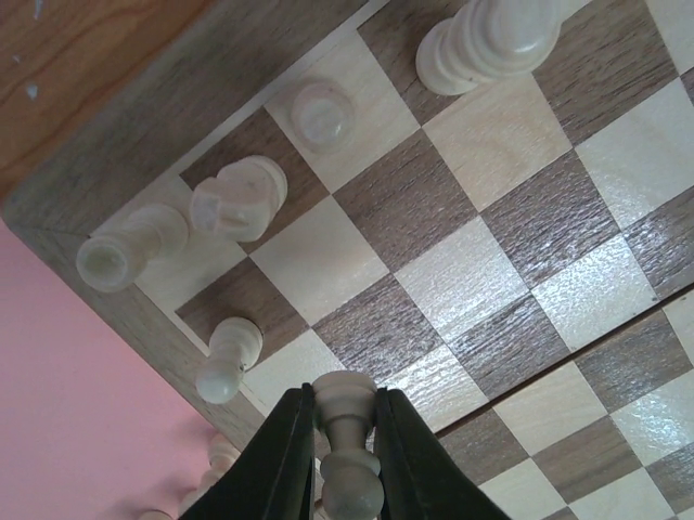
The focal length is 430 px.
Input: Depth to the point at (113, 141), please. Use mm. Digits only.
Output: 115
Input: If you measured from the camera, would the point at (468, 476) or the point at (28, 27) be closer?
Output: point at (28, 27)
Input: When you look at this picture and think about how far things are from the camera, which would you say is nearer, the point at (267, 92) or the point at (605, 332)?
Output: point at (267, 92)
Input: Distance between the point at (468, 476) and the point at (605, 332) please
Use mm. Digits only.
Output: 70
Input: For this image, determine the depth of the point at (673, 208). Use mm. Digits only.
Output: 121
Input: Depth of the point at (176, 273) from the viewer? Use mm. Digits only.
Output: 128
